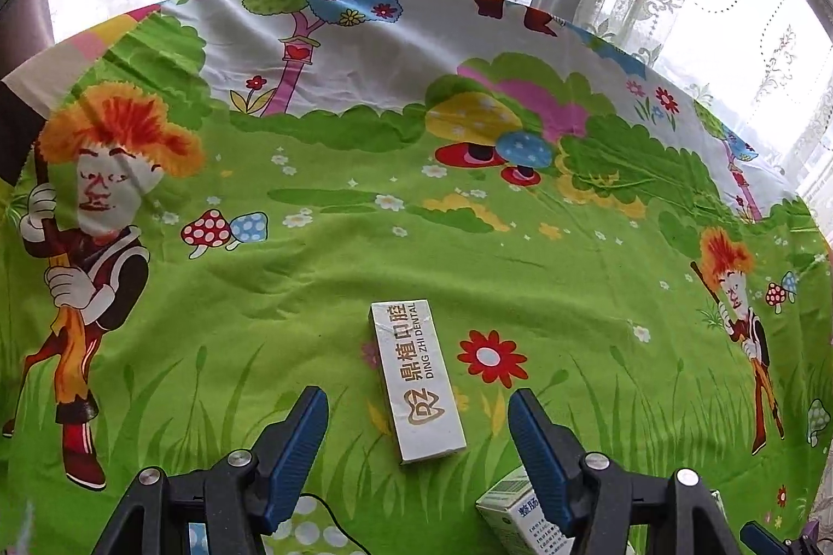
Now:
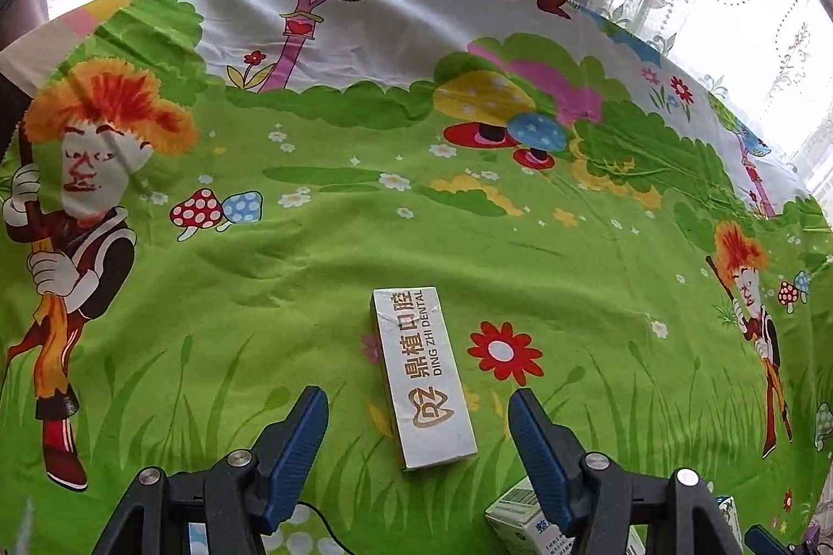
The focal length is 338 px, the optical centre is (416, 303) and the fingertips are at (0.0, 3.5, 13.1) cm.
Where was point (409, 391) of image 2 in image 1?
[404, 392]
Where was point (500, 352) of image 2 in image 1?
[487, 357]
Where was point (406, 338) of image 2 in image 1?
[401, 345]
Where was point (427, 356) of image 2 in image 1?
[420, 362]
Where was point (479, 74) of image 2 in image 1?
[468, 95]
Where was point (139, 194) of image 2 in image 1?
[151, 214]
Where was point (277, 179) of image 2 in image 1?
[280, 201]
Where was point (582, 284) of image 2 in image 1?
[567, 294]
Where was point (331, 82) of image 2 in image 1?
[329, 106]
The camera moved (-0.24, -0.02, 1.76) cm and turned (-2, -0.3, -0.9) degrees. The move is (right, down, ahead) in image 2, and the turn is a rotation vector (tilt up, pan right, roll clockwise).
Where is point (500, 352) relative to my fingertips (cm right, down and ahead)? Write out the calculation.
Same point in image 1: (487, 357)
Lens distortion: small
With the camera's turn undone = (487, 357) rotated by (2, 0.3, 0.9) degrees = (488, 346)
Shift in x = 488 − 500 = -12 px
Pixels from centre = 488 − 416 = 72 px
Depth = (focal length × move right − pixels from centre × move ahead) / shift = (338 × (-0.24) − 72 × 1.76) / (-12) = (-81.12 − 126.72) / (-12) = -207.84 / (-12) = 17.3 cm
Right of the camera = (x − centre x) × depth / focal length = (500 − 416) × 17.3 / 338 = 4.3 cm
Down from the camera = (y − centre y) × depth / focal length = (352 − 303) × 17.3 / 338 = 2.5 cm
From the fingertips = (right, down, depth) − fingertips = (4.3, 2.5, 17.3) − (0.0, 3.5, 13.1) = (4.3, -1.0, 4.2) cm
Between the fingers? no
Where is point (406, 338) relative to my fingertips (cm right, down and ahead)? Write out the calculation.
Same point in image 1: (401, 345)
Lens distortion: small
With the camera's turn undone = (401, 345) rotated by (2, 0.3, 0.9) degrees = (402, 333)
Shift in y = 333 − 338 = -5 px, too small to triangulate
Depth ≈ 14.2 cm
Right of the camera = (x − centre x) × depth / focal length = (406 − 416) × 14.2 / 338 = -0.4 cm
Down from the camera = (y − centre y) × depth / focal length = (338 − 303) × 14.2 / 338 = 1.5 cm
From the fingertips = (right, down, depth) − fingertips = (-0.4, 1.5, 14.2) − (0.0, 3.5, 13.1) = (-0.4, -2.0, 1.1) cm
Between the fingers? no
